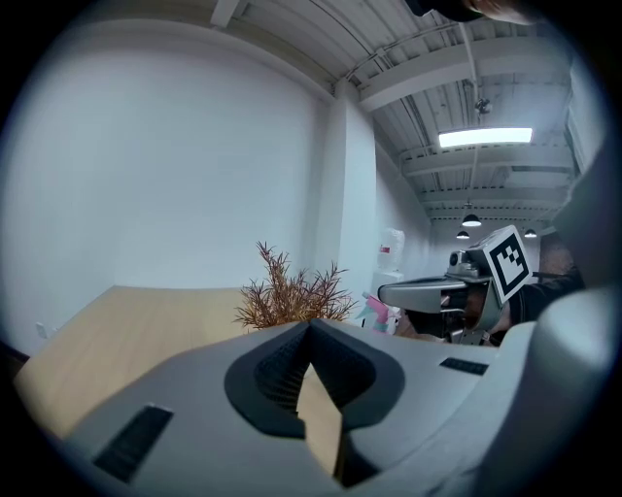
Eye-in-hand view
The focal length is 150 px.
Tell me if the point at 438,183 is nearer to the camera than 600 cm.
Yes.
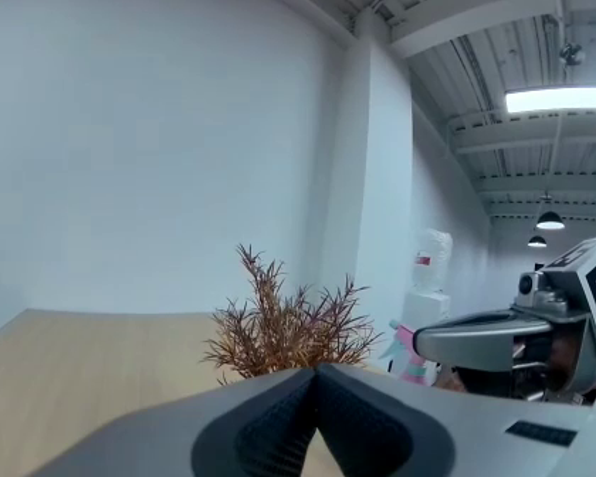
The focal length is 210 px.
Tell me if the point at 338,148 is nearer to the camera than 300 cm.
Yes.
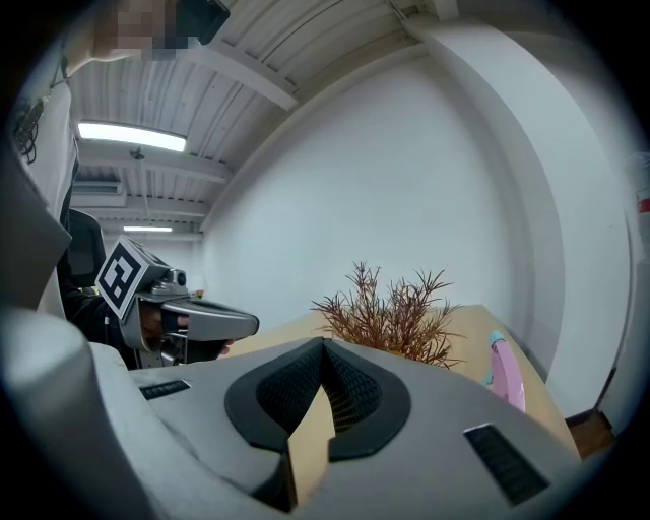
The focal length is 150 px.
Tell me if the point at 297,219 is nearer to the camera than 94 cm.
No.
